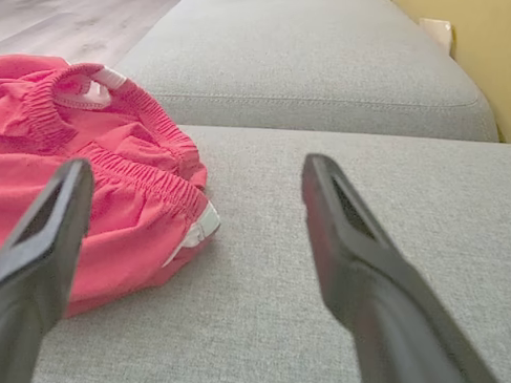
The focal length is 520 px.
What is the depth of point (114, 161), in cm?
28.7
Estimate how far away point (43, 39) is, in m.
2.395
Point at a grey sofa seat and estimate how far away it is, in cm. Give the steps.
Location: (279, 51)
Opposite edges: (139, 42), (450, 59)
Span in the image = sqrt((450 - 139)^2 + (59 - 42)^2) = 311 px
Real span: about 49.4 cm
Depth = focal length * real span / span in the image = 520 * 49.4 / 311 = 82.6 cm
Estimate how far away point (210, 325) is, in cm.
25.4
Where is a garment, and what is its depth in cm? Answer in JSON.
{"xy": [8, 118], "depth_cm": 30.3}
